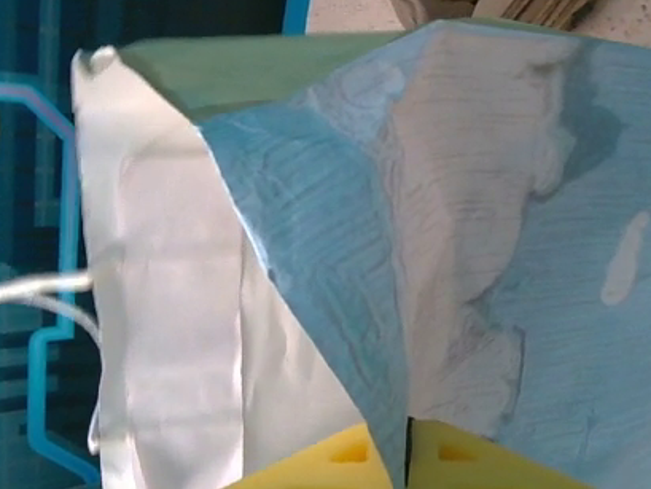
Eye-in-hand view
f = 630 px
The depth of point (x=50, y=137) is 0.676 m.
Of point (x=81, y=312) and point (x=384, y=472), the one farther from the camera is point (x=81, y=312).
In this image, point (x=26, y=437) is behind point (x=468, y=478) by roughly 0.729 m.
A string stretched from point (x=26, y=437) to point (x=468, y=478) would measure 0.845 m.
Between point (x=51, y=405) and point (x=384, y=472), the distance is 0.819 m.
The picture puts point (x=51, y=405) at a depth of 0.800 m.
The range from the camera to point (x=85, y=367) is 0.800 m.
